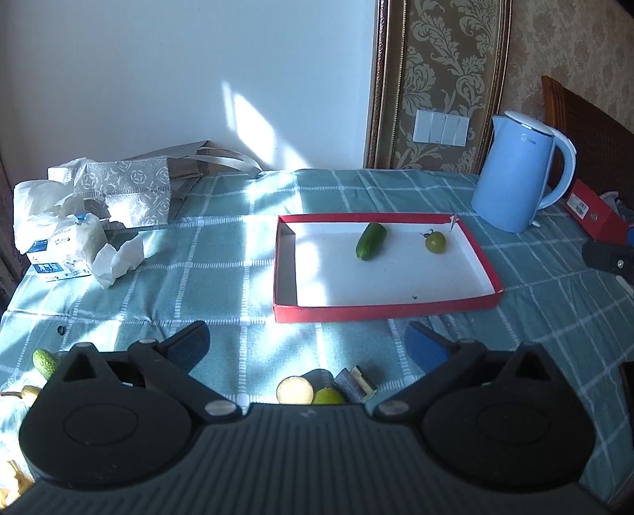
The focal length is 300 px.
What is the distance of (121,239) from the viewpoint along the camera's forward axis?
1.524 feet

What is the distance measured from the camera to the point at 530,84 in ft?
2.113

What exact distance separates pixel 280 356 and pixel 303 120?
629 millimetres

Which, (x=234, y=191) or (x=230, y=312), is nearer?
(x=230, y=312)

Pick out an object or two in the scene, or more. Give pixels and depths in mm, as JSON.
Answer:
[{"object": "cut pale slice", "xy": [295, 390], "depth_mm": 254}, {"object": "blue kettle", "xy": [517, 172], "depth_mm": 450}, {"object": "red-rimmed white tray", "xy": [384, 308], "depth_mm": 330}, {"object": "lime-green fruit", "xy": [328, 396], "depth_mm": 250}, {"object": "green cucumber", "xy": [371, 241], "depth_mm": 423}, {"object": "small green tomato", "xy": [435, 241], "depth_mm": 432}]

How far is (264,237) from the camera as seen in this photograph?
0.471 meters

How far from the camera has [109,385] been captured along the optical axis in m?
0.060

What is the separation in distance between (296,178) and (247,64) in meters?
0.334

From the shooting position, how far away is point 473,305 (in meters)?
0.345

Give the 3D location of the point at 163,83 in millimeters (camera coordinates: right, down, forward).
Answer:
(-377, -439, 615)

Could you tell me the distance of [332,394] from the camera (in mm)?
252

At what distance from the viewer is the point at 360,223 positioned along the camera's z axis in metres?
0.479

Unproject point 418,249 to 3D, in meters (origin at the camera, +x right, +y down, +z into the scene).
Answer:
(0.179, -0.003, 0.452)

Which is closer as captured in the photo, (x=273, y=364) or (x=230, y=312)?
(x=273, y=364)

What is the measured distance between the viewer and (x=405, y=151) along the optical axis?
0.734m

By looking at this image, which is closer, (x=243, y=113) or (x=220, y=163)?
(x=220, y=163)

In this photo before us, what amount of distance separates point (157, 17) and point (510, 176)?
2.918 ft

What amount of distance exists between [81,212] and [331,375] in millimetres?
498
